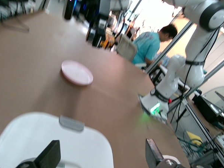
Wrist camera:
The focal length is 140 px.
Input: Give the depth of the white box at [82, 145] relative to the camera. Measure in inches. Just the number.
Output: 12.6
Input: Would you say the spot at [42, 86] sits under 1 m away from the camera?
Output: yes
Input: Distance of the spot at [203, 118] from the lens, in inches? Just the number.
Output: 65.7
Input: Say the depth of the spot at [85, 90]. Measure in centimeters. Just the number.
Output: 75.8
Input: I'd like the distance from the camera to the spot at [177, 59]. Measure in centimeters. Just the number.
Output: 90.5
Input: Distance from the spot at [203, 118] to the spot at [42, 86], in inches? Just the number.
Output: 70.2
